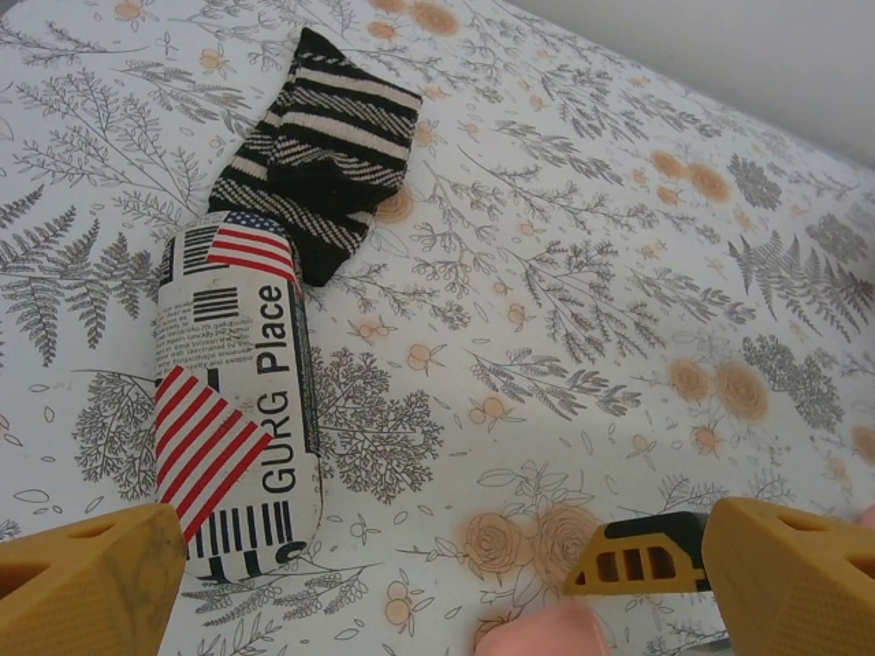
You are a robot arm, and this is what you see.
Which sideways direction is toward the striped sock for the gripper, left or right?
Left.
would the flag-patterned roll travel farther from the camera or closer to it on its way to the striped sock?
Farther.
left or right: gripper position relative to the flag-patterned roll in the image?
Right.
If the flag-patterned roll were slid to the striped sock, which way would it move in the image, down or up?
Up.
